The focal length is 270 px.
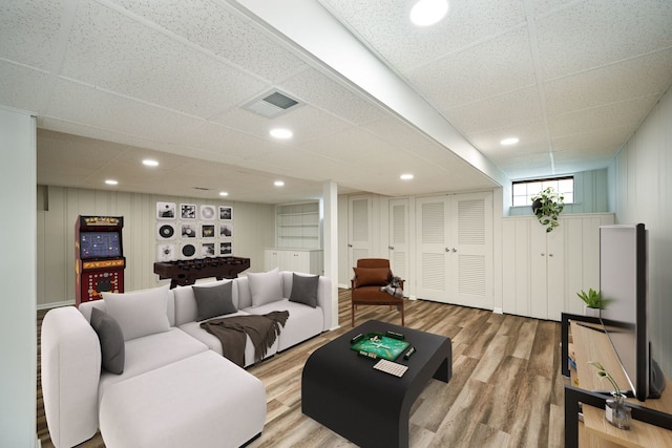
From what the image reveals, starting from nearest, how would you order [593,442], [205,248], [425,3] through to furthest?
[425,3] < [593,442] < [205,248]

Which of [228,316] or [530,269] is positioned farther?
[530,269]

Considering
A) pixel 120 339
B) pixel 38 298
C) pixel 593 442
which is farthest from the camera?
pixel 38 298

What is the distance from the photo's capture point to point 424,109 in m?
2.05

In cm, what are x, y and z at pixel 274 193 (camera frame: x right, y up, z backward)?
(-145, 72, -651)

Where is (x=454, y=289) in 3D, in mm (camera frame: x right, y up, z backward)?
(2226, -1227, -5180)

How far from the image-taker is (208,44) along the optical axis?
1.13 metres

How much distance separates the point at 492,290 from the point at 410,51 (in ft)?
14.9

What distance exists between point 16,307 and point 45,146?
2.04m

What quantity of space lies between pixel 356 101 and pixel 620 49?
138cm

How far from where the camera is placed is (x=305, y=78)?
1370 mm

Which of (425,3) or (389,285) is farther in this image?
(389,285)

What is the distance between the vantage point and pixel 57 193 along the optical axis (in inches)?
207

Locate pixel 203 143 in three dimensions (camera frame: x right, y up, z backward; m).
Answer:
(-1.16, 0.71, -2.40)

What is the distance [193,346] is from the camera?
2.36 meters

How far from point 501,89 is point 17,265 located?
126 inches

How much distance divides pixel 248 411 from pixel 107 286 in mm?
3832

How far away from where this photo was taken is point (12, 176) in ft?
5.27

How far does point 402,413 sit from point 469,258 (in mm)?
3957

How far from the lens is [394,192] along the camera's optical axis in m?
5.28

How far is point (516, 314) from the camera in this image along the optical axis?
14.8 feet

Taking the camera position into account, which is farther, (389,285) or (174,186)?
(174,186)

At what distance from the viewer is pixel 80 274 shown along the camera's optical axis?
4.05 meters
